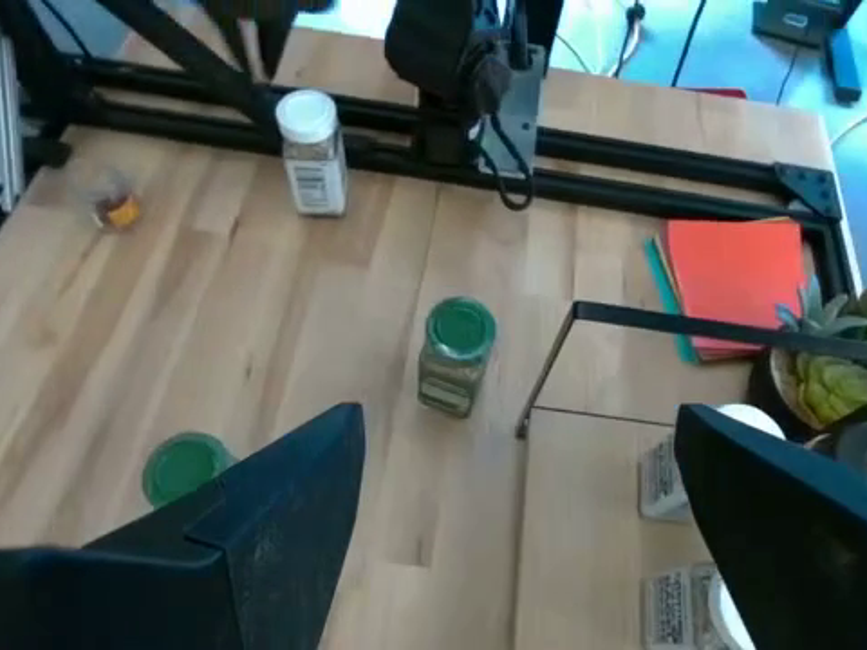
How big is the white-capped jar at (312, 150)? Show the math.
Physical size ≈ 10.7 cm
Edge pixels: (302, 91), (325, 215)
Apparent size = √((325 − 302)² + (215 − 91)²) = 126 px
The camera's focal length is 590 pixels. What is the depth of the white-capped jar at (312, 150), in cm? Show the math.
Distance from the camera = focal length × physical size / apparent size = 590 × 10.7 / 126 = 50.1 cm
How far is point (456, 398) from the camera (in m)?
0.41
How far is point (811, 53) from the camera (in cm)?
202.4
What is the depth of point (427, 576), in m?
0.39
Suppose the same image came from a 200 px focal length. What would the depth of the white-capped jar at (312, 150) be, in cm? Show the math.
Distance from the camera = focal length × physical size / apparent size = 200 × 10.7 / 126 = 17.0 cm
